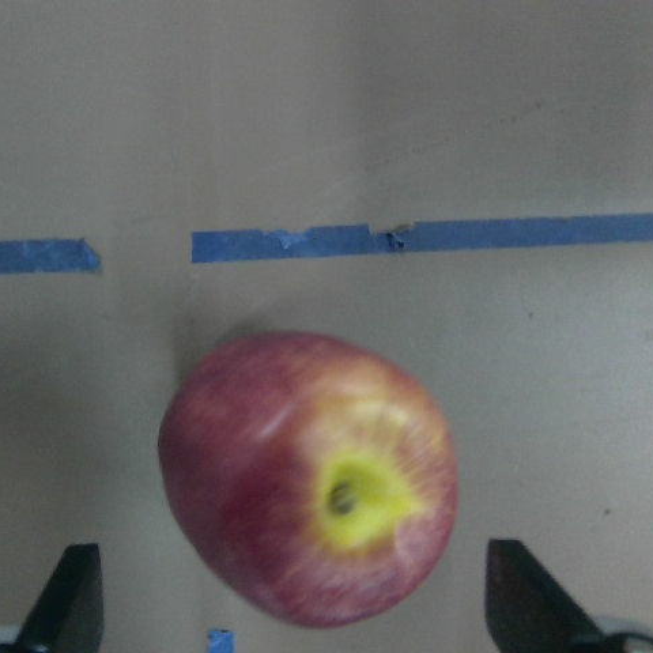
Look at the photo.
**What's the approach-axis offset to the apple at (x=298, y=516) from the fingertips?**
2.5 centimeters

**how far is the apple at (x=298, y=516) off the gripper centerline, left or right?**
0.5 centimeters right

